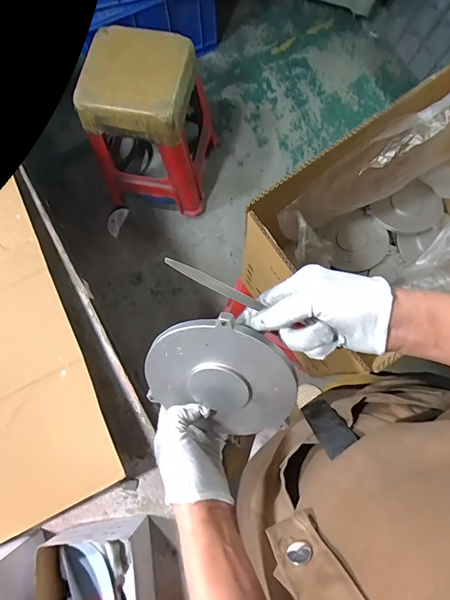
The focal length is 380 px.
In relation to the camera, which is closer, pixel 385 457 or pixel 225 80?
pixel 385 457

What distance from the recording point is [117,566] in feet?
1.747

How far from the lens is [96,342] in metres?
0.684

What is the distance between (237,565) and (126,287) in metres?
1.272

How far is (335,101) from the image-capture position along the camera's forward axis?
184.5 centimetres

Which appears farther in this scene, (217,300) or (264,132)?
(264,132)

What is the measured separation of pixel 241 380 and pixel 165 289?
1.214 metres

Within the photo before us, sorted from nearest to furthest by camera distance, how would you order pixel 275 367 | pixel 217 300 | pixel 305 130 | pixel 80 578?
pixel 275 367, pixel 80 578, pixel 217 300, pixel 305 130

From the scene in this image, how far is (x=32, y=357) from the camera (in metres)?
0.627

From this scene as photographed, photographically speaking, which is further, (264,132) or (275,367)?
(264,132)

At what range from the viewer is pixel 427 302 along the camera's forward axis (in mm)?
290

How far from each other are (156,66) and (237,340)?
3.772 ft

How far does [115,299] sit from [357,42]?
183.8 centimetres

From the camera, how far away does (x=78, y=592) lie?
1.719 ft

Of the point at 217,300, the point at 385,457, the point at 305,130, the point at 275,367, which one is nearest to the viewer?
the point at 385,457

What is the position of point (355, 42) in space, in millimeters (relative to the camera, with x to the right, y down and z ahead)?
(686, -1358, 2003)

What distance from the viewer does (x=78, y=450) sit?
23.70 inches

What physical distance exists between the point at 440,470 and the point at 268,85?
2011 millimetres

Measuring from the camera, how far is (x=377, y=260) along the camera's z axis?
787 mm

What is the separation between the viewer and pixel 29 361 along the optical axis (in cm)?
62.7

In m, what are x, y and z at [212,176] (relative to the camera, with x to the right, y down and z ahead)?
(-0.053, -0.538, 1.656)

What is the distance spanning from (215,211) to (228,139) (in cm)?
39.3

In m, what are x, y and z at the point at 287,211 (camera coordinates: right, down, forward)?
(0.094, -0.132, 0.568)
